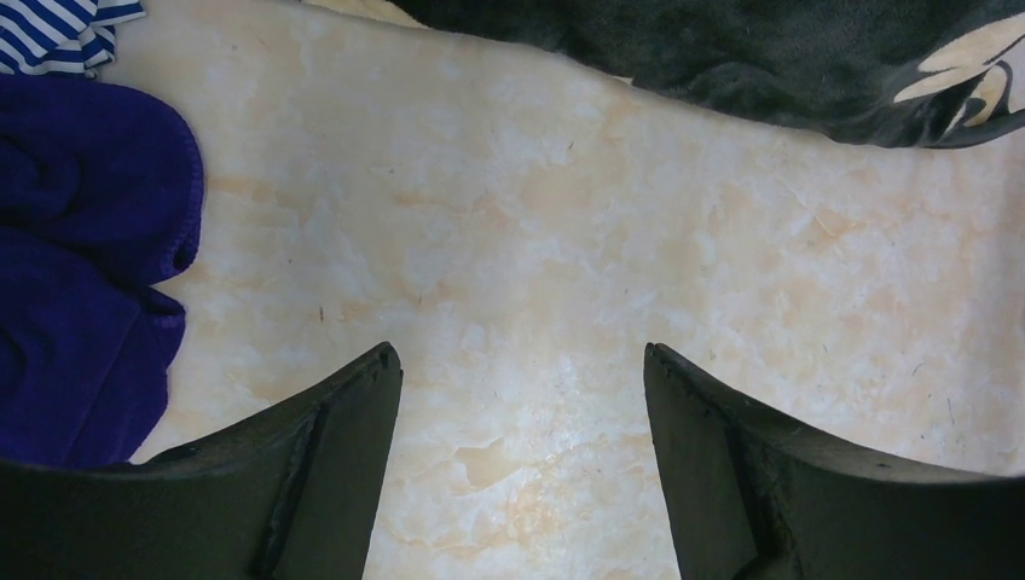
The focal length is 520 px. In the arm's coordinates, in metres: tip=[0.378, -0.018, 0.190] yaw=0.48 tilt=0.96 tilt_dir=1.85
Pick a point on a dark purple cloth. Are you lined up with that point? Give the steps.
Dark purple cloth: at (73, 302)
Spot straight below the gripper: (442, 339)
Gap right in the picture ≈ -0.170 m
Gap up in the picture ≈ 0.020 m
Picture right, in the arm's axes = (cos(yaw), sin(yaw)) = (cos(0.48), sin(0.48)) = (0.887, 0.462)
Picture up, in the arm's axes = (-sin(yaw), cos(yaw)) = (-0.462, 0.887)
Move = gap right · picture right + gap up · picture up = -0.170 · (0.887, 0.462) + 0.020 · (-0.462, 0.887) = (-0.160, -0.061) m
Target = tip + move = (0.378, -0.018) + (-0.160, -0.061) = (0.218, -0.079) m
Length of the move = √((-0.160)² + (-0.061)²) = 0.171 m
Lined up (within 0.02 m)? 0.171 ≥ 0.02, so no
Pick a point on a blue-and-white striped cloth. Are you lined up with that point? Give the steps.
Blue-and-white striped cloth: at (54, 30)
Spot straight below the gripper: (442, 339)
Gap right in the picture ≈ -0.176 m
Gap up in the picture ≈ 0.137 m
Picture right, in the arm's axes = (cos(yaw), sin(yaw)) = (cos(0.48), sin(0.48)) = (0.887, 0.462)
Picture up, in the arm's axes = (-sin(yaw), cos(yaw)) = (-0.462, 0.887)
Move = gap right · picture right + gap up · picture up = -0.176 · (0.887, 0.462) + 0.137 · (-0.462, 0.887) = (-0.219, 0.040) m
Target = tip + move = (0.378, -0.018) + (-0.219, 0.040) = (0.159, 0.022) m
Length of the move = √((-0.219)² + 0.040²) = 0.223 m
Lined up (within 0.02 m)? 0.223 ≥ 0.02, so no
